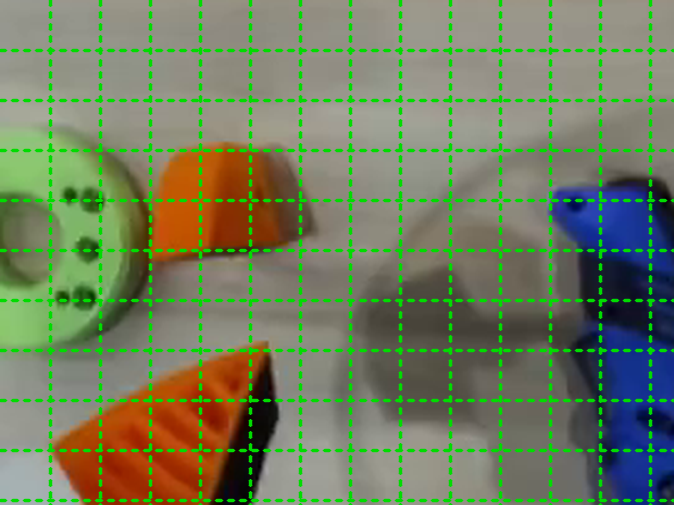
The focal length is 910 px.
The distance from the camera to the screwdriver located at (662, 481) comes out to 306 mm.
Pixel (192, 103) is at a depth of 378 mm.
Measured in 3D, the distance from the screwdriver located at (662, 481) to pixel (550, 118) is 144 mm.
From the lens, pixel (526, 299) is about 355 mm away.
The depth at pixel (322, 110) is 368 mm.
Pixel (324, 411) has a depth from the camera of 373 mm.
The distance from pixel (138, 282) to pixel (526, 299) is 155 mm.
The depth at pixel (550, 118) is 351 mm.
